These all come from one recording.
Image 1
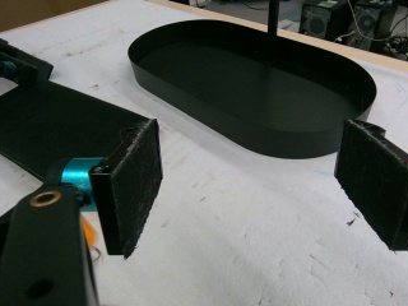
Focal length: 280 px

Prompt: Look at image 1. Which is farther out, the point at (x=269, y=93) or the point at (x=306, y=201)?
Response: Farther: the point at (x=269, y=93)

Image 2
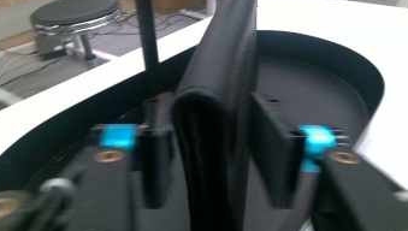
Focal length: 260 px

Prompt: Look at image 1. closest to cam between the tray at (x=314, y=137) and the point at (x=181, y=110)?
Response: It looks like the tray at (x=314, y=137) is nearer.

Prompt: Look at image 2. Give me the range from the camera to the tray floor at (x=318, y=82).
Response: Somewhere near 9.5 inches.

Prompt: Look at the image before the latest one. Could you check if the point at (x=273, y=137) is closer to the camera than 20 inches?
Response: yes

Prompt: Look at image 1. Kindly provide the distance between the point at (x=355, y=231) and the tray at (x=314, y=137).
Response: Straight line: 2.9 inches.

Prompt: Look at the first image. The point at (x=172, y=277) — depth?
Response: 6.6 inches or so.

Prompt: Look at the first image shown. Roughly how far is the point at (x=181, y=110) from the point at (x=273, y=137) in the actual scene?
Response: About 4.3 inches apart.

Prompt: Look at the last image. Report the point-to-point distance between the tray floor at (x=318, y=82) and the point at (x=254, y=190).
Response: I get 5.3 inches.

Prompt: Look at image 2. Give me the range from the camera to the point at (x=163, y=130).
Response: The camera is 3.1 inches from the point at (x=163, y=130).

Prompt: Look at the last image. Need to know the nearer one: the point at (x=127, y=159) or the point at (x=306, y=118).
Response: The point at (x=127, y=159) sits closer.

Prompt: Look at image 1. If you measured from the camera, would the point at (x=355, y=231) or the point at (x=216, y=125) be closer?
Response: The point at (x=355, y=231), I think.

